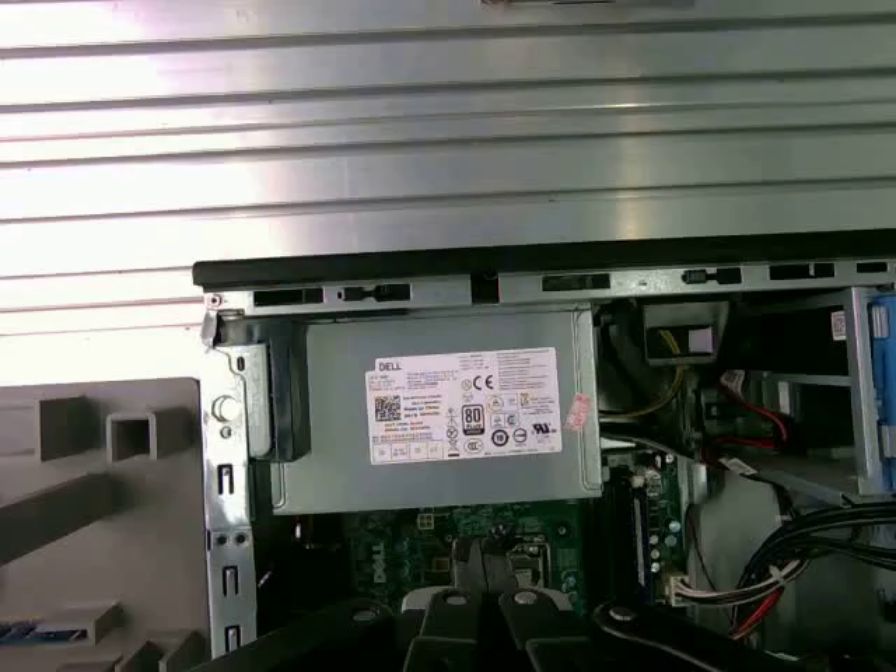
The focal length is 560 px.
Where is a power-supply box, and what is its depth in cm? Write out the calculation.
Location: (448, 406)
Endpoints: (307, 415), (592, 399)
Size in the image = √((592 − 307)² + (415 − 399)²) = 285 px
Real size ≈ 11.5 cm
Depth = focal length × real size ÷ size in the image = 560 × 11.5 ÷ 285 = 22.6 cm
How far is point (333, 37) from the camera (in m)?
0.386
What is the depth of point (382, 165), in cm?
38.5
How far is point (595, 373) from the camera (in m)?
0.226
